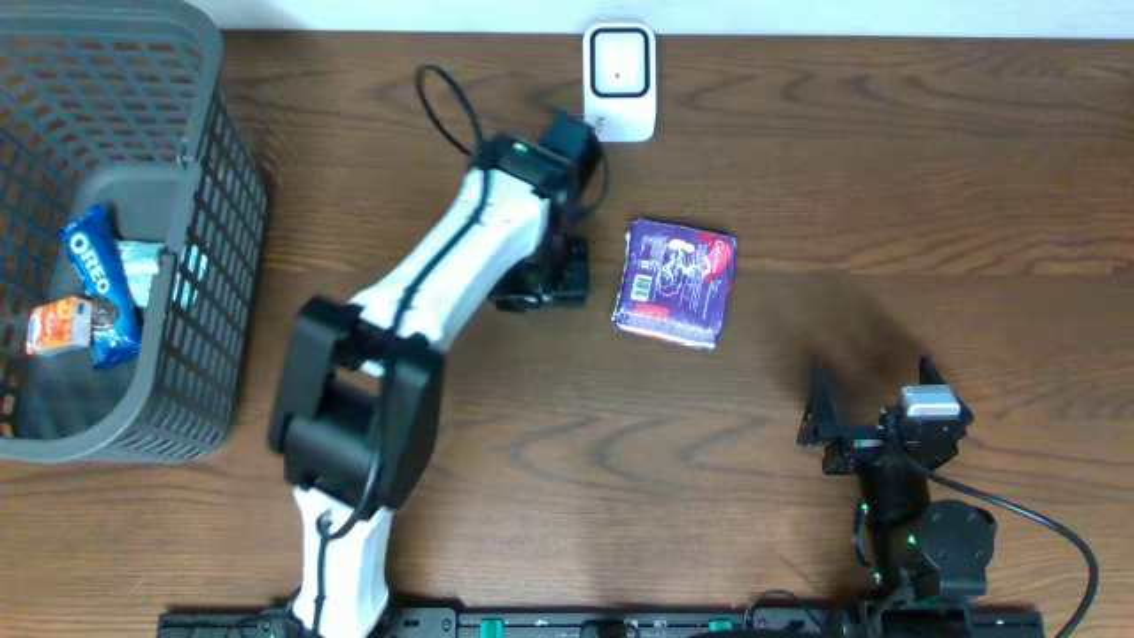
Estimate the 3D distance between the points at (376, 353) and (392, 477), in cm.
7.7
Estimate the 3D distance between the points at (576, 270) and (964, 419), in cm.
37.2
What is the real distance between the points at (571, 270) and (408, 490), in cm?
31.6
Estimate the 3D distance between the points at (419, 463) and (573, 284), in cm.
29.6
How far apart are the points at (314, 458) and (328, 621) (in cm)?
20.0
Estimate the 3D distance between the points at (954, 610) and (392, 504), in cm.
47.8
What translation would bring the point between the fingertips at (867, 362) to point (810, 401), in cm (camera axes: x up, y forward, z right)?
-3.6, -0.5, -5.5
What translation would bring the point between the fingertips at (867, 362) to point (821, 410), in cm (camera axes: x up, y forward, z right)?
-3.9, -5.1, -6.0
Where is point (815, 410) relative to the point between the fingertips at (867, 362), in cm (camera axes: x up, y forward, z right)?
-3.9, -5.1, -6.4
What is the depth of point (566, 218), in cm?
66.5
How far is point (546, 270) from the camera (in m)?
0.746
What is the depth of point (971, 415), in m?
0.704
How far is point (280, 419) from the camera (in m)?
0.506
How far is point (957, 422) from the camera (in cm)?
71.0
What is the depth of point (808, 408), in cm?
75.9
